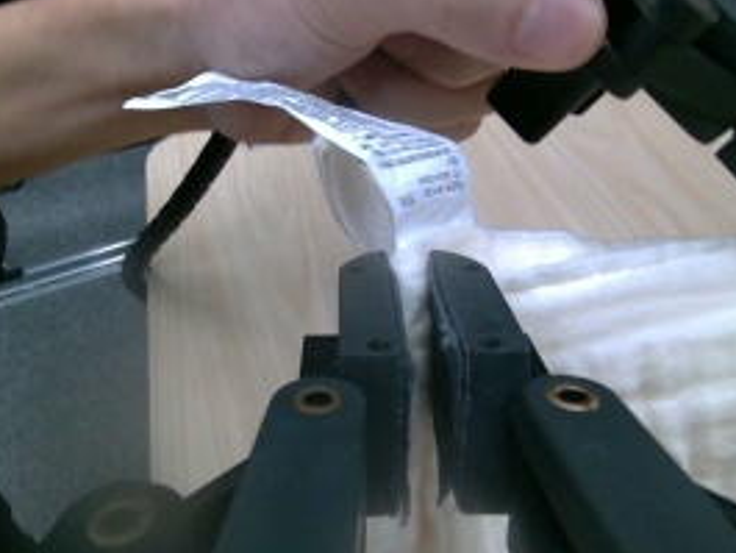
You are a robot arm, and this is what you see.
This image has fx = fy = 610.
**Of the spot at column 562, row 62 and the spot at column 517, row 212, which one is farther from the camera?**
The spot at column 517, row 212.

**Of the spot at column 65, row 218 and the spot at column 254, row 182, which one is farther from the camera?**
The spot at column 65, row 218.

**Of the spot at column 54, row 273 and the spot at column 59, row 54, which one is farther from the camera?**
The spot at column 54, row 273.

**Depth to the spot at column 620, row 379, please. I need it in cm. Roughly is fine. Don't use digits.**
Thirteen centimetres.

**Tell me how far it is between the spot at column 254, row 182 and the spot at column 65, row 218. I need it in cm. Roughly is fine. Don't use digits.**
One hundred twenty-five centimetres.

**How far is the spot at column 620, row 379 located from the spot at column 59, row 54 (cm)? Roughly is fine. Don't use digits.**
Eighteen centimetres.

